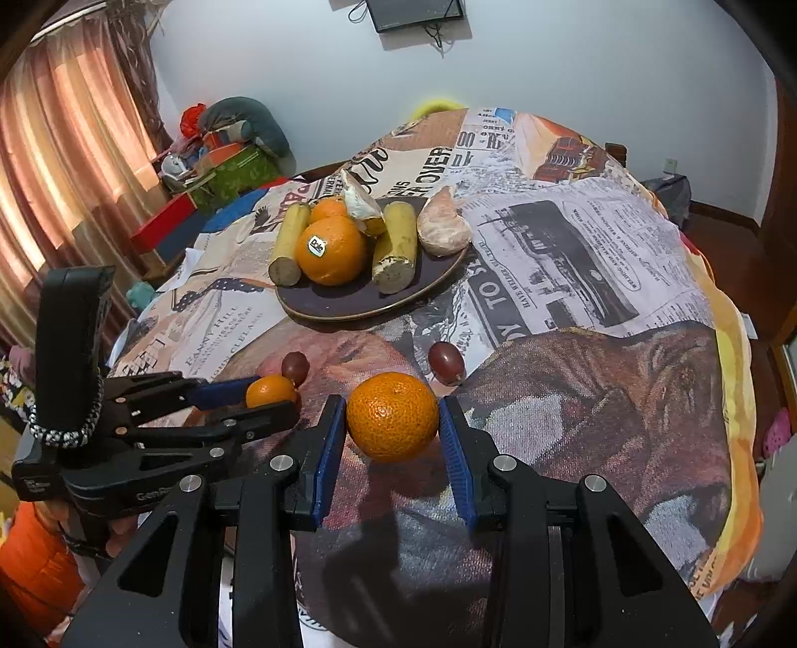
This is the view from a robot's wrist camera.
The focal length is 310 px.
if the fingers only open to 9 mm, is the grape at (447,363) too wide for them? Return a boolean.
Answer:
True
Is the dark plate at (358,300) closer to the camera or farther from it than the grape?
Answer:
Farther.
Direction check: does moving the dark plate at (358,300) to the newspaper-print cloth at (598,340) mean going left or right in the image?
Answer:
Right.
